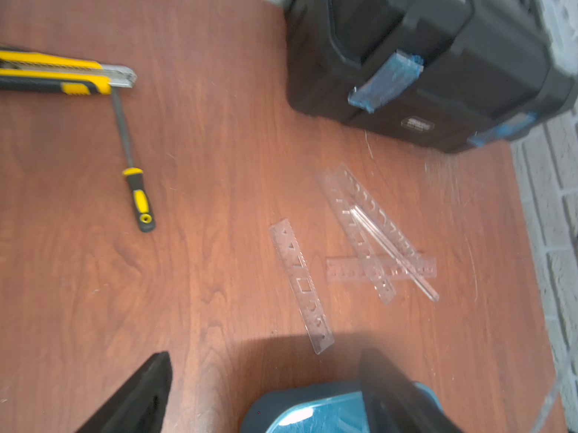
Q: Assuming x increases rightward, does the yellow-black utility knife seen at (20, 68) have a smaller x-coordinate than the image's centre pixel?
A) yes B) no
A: A
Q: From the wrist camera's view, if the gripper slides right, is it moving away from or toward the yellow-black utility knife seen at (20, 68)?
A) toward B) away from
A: B
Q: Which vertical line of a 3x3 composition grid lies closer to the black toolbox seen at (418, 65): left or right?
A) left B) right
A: B
